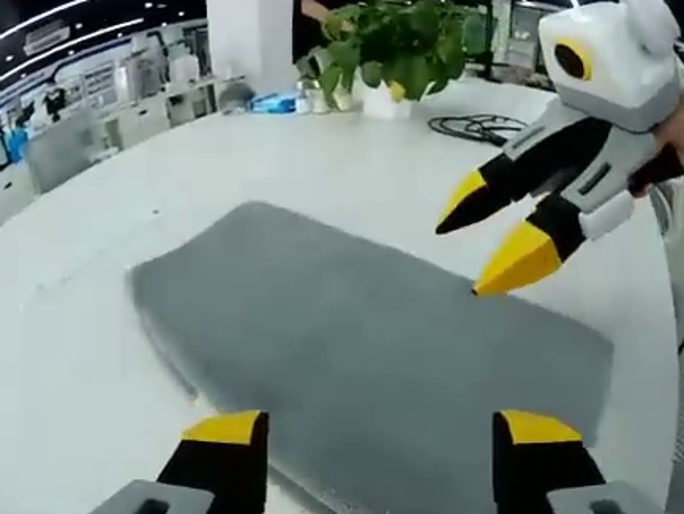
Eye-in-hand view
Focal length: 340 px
How far away from the viewer does point (444,8) sit, in m? Roughly is fine.

0.54 meters

Could you check which is nearer to the camera, point (120,372) or point (373,200)?

point (120,372)

is point (174,378) more distant from the lens than point (258,266)

no

Camera distance of point (171,258), in m? Roughly is fine.

0.31 meters

From where this photo was taken, how far away is point (490,345), in m? Roughly is fine.

0.20 meters

What is the direct line distance between point (120,372) and point (490,345), in m? Roughly is fine.

0.27 meters

